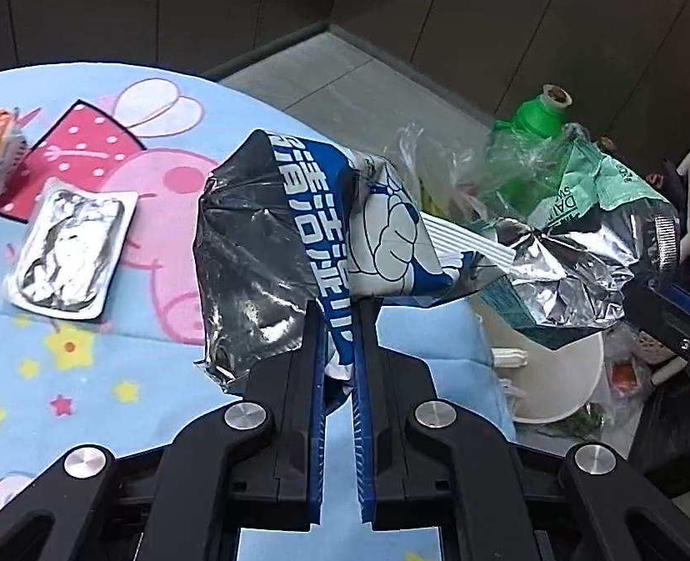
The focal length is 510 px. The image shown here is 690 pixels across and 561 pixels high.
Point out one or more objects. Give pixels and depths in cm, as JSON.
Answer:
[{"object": "flat silver packet", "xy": [72, 248], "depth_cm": 28.4}]

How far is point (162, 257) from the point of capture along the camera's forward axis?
1.013ft

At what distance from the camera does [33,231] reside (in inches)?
11.03

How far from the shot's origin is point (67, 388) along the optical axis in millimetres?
249

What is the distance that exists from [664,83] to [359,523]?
1.25 m

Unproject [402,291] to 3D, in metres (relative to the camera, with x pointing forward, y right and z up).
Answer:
(0.128, 0.014, -0.003)

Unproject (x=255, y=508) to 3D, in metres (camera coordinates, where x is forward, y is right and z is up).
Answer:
(0.072, -0.013, -0.035)

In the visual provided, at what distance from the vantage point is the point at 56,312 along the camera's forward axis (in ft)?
0.88

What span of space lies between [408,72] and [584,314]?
1417 millimetres

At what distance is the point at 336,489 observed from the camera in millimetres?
256

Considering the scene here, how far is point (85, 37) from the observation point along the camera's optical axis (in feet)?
2.69

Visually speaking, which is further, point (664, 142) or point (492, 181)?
point (664, 142)

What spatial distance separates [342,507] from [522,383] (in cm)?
38.9

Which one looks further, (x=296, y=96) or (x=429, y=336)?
(x=296, y=96)

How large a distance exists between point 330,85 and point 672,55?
945mm

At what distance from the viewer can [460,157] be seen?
1181 millimetres

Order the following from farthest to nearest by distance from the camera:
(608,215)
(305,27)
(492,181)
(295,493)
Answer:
(305,27) → (492,181) → (608,215) → (295,493)

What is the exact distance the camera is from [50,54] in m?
0.78
